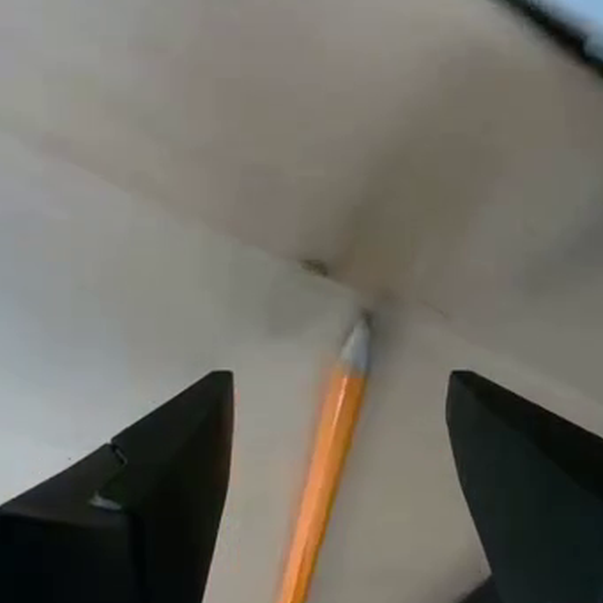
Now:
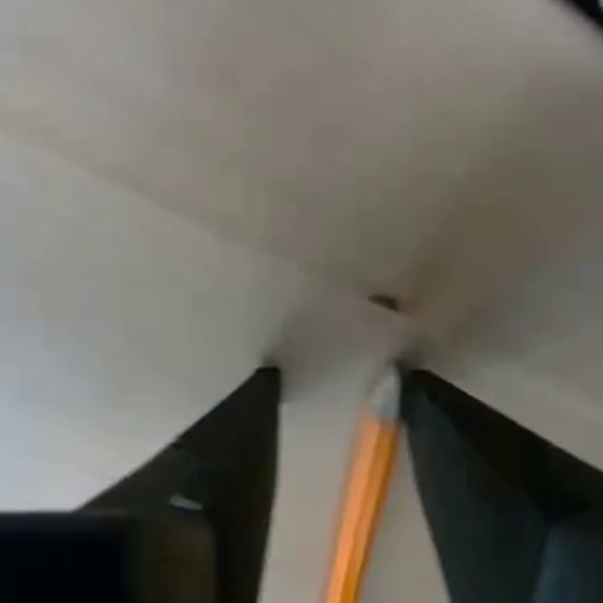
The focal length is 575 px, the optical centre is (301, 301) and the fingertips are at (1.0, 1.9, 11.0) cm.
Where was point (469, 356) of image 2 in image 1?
[397, 317]
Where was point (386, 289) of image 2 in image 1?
[316, 255]
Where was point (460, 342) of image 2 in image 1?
[388, 304]
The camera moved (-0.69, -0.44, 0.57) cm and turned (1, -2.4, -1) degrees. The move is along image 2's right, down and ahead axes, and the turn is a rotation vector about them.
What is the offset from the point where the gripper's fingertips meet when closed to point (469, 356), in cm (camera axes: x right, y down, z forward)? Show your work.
Same point in image 1: (397, 317)
Lens distortion: small
With the camera's turn undone = (397, 317) rotated by (-1, 2.4, 1) degrees = (422, 329)
Shift in x = 422 - 469 = -47 px
Pixels from centre = 422 - 301 = 121 px
Depth = (focal length * move right - pixels from centre * move ahead) / shift = (575 * (-0.69) - 121 * 0.57) / (-47) = (-396.75 - 68.97) / (-47) = -465.72 / (-47) = 9.9 cm
Right of the camera = (x - centre x) * depth / focal length = (469 - 301) * 9.9 / 575 = 2.9 cm
Down from the camera = (y - centre y) * depth / focal length = (356 - 301) * 9.9 / 575 = 0.9 cm
Offset = (right, down, depth) - fingertips = (2.9, 0.9, 9.9) - (1.0, 1.9, 11.0) = (1.9, -1.0, -1.1) cm
If I closed now, would that point be between the fingertips? maybe
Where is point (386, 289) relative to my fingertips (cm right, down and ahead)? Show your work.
Same point in image 1: (316, 255)
Lens distortion: small
With the camera's turn undone = (316, 255) rotated by (-1, 2.4, 1) degrees = (341, 265)
Shift in x = 341 - 386 = -45 px
Pixels from centre = 341 - 301 = 40 px
Depth = (focal length * move right - pixels from centre * move ahead) / shift = (575 * (-0.69) - 40 * 0.57) / (-45) = (-396.75 - 22.8) / (-45) = -419.55 / (-45) = 9.3 cm
Right of the camera = (x - centre x) * depth / focal length = (386 - 301) * 9.3 / 575 = 1.4 cm
Down from the camera = (y - centre y) * depth / focal length = (289 - 301) * 9.3 / 575 = -0.2 cm
Offset = (right, down, depth) - fingertips = (1.4, -0.2, 9.3) - (1.0, 1.9, 11.0) = (0.4, -2.1, -1.7) cm
If I closed now, would that point be between the fingertips? no
